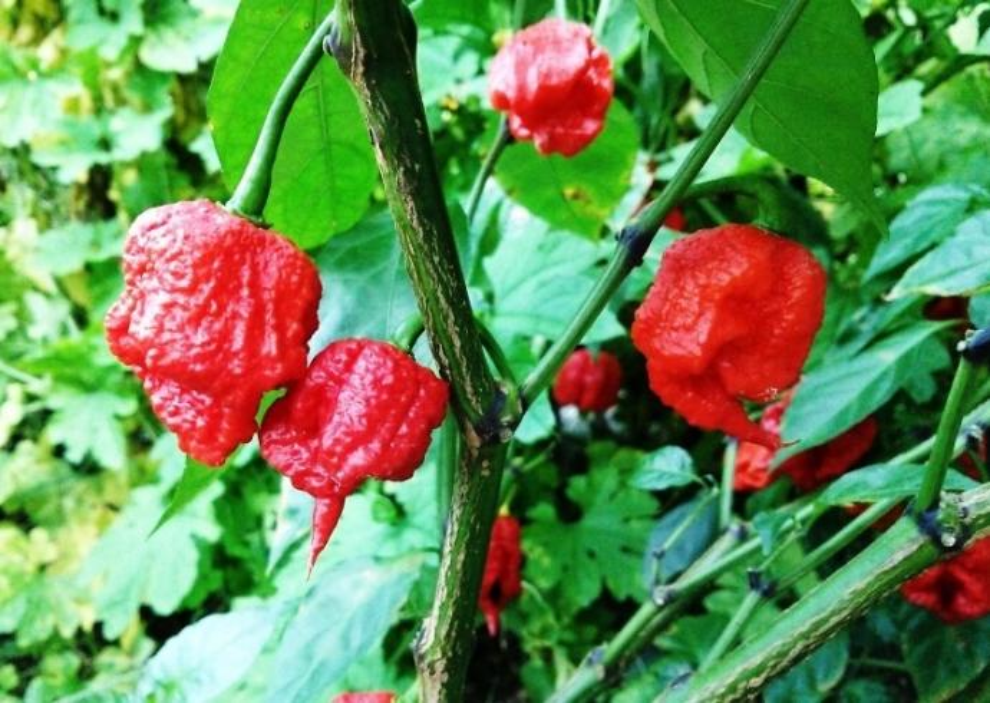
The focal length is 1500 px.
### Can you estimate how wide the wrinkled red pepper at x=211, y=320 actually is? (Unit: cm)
Approximately 3.7 centimeters.

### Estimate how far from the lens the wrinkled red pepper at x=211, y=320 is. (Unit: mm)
Estimated at 261 millimeters.

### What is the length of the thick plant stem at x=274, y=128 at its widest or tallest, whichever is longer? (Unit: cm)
I'd say 3.9 centimeters.

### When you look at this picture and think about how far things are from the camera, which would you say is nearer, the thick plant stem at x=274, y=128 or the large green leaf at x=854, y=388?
It's the thick plant stem.

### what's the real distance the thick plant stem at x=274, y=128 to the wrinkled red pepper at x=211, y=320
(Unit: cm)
approx 3.5 centimeters

